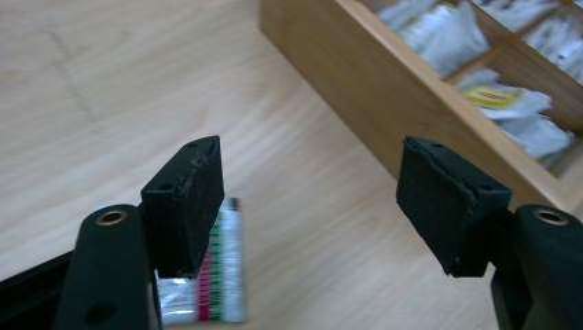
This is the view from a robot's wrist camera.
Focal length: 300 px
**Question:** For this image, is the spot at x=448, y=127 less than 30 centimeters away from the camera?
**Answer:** yes

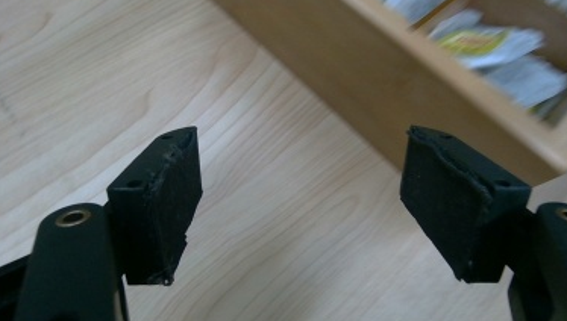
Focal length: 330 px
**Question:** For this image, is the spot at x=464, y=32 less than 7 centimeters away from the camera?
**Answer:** no

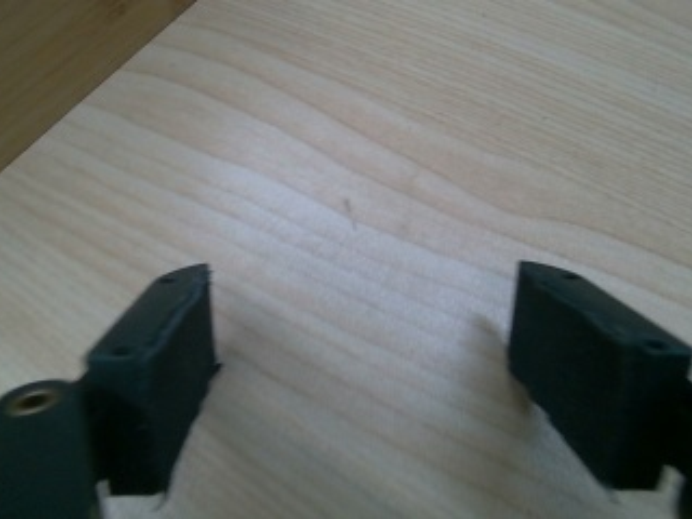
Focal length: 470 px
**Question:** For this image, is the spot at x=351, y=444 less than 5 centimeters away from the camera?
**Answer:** no

